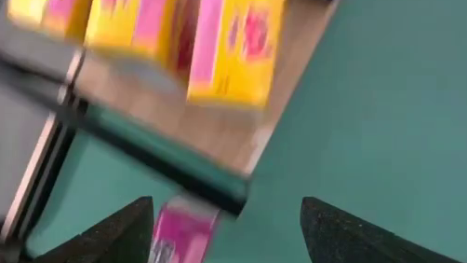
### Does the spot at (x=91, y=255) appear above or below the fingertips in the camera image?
Below

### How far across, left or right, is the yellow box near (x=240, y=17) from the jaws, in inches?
Right: 0.4in

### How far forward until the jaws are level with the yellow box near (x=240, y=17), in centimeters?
Around 7.6cm

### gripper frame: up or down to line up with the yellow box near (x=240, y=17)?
Up

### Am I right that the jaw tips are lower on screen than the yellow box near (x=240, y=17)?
Yes

